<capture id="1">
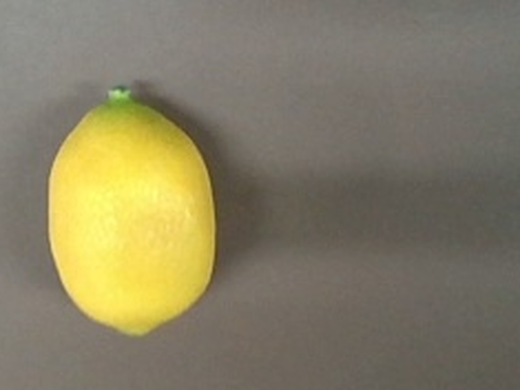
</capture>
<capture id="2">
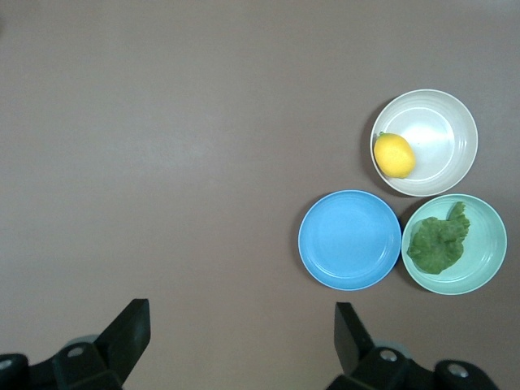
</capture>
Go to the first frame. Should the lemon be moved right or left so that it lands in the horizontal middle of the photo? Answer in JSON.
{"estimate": "right"}
